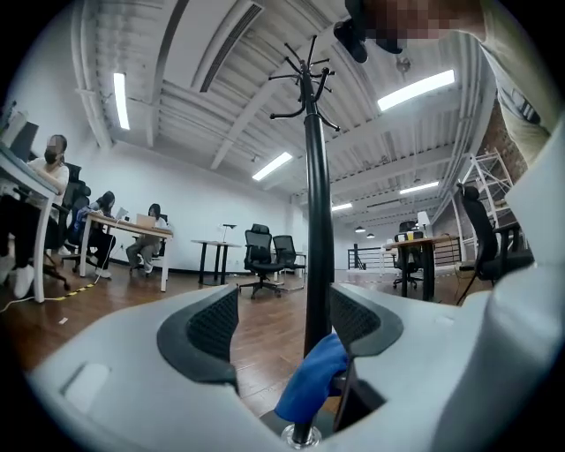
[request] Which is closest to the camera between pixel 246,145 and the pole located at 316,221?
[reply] The pole located at 316,221
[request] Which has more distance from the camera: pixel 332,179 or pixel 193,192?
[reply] Pixel 332,179
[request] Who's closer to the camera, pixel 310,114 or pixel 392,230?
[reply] Pixel 310,114
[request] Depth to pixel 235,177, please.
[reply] Approx. 11.5 feet
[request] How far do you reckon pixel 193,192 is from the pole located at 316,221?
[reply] Approx. 11.2 feet
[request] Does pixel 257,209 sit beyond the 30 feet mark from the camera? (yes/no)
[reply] No
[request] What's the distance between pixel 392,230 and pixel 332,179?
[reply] Approx. 10.9 feet
